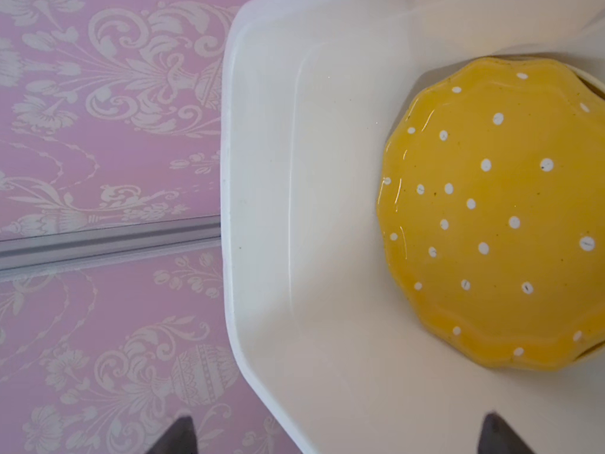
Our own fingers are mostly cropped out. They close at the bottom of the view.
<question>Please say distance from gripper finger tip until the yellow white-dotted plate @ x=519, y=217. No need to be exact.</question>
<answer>about 21 centimeters</answer>
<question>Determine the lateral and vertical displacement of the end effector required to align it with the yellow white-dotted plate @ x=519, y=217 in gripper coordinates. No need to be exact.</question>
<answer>12 centimeters to the right, 3 centimeters down</answer>
